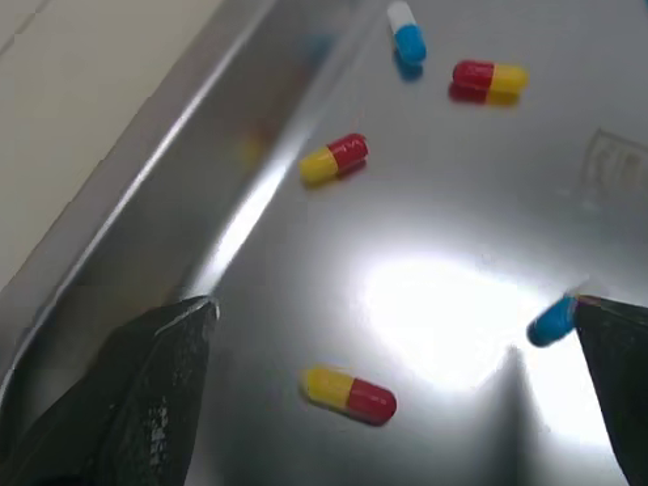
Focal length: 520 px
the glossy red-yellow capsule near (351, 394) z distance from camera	107 millimeters
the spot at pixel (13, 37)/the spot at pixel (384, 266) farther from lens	The spot at pixel (13, 37)
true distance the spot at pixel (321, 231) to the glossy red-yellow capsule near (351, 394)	41 millimeters
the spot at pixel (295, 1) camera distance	135 millimeters
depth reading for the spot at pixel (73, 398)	63 millimeters
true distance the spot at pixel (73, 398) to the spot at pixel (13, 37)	169 millimeters
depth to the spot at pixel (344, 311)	119 millimeters
